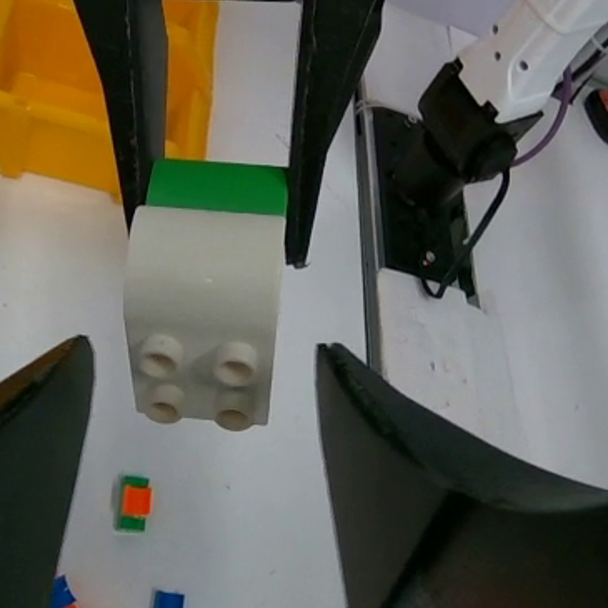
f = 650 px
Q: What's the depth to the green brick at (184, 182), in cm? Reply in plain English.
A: Close to 14.3 cm.
